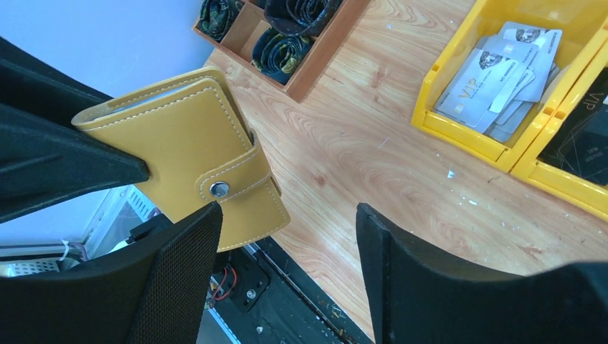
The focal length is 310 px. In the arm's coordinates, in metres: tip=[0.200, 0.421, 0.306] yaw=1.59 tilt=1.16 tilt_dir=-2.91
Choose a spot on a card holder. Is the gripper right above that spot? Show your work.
Card holder: pixel (176, 123)
Spot straight below the gripper: (393, 234)
Error right in the picture ≈ -0.034 m
Error up in the picture ≈ 0.035 m
Picture right, in the arm's axes = (cos(yaw), sin(yaw)) = (cos(1.59), sin(1.59)) = (-0.019, 1.000)
Picture up, in the arm's axes = (-sin(yaw), cos(yaw)) = (-1.000, -0.019)
Move = error right × picture right + error up × picture up = -0.034 × (-0.019, 1.000) + 0.035 × (-1.000, -0.019) = (-0.034, -0.035) m
New position = tip + move = (0.200, 0.421) + (-0.034, -0.035) = (0.166, 0.386) m
Distance to move = √((-0.034)² + (-0.035)²) = 0.049 m
Lined up (within 0.02 m)? 0.049 ≥ 0.02, so no
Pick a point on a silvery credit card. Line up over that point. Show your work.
Silvery credit card: pixel (486, 71)
Spot straight below the gripper: (393, 234)
Error right in the picture ≈ 0.126 m
Error up in the picture ≈ 0.182 m
Picture right, in the arm's axes = (cos(yaw), sin(yaw)) = (cos(1.59), sin(1.59)) = (-0.019, 1.000)
Picture up, in the arm's axes = (-sin(yaw), cos(yaw)) = (-1.000, -0.019)
Move = error right × picture right + error up × picture up = 0.126 × (-0.019, 1.000) + 0.182 × (-1.000, -0.019) = (-0.184, 0.123) m
New position = tip + move = (0.200, 0.421) + (-0.184, 0.123) = (0.016, 0.544) m
Distance to move = √((-0.184)² + 0.123²) = 0.221 m
Lined up already (within 0.02 m)? 0.221 ≥ 0.02, so no
